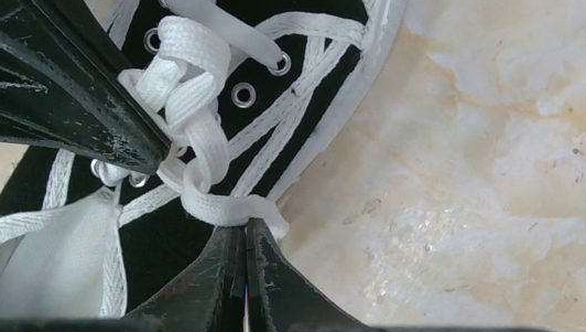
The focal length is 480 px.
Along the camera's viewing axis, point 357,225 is 21 cm out.
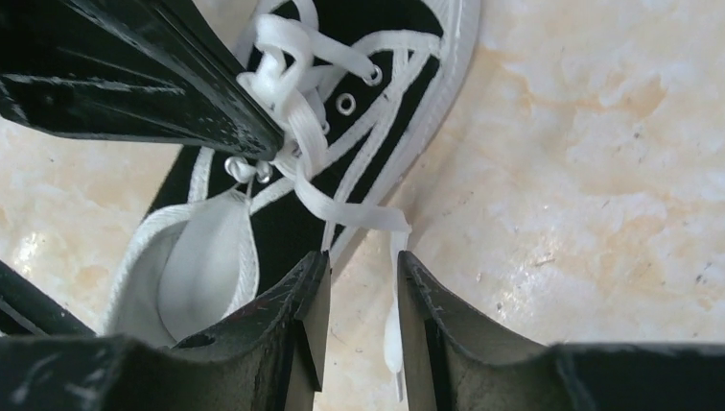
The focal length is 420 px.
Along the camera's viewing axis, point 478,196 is 21 cm out.
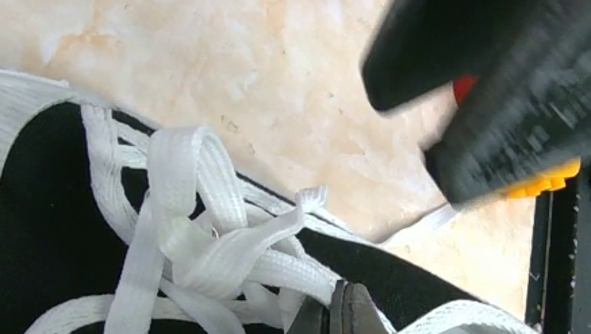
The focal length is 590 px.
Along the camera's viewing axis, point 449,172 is 9 cm out.
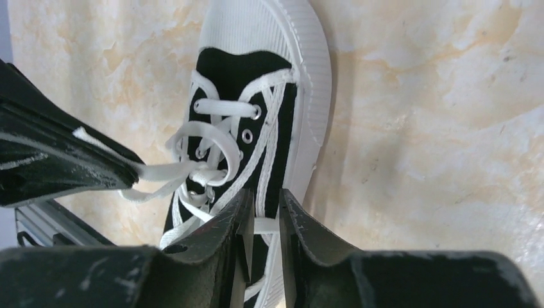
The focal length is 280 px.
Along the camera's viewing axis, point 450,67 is 15 cm out.
